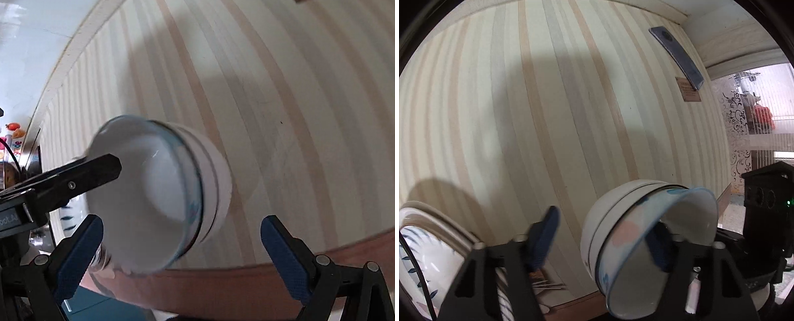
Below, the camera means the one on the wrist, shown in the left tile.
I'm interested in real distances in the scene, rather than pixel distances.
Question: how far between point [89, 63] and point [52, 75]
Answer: Roughly 18.4 centimetres.

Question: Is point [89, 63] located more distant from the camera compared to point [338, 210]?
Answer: yes

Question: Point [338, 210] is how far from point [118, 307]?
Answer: Approximately 146.9 centimetres.

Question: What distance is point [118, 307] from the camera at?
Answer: It's 104.8 centimetres away.

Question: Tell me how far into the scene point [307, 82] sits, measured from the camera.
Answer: Approximately 14.9 centimetres.

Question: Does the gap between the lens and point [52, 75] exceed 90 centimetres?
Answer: no

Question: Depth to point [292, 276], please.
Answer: Around 7.0 centimetres.

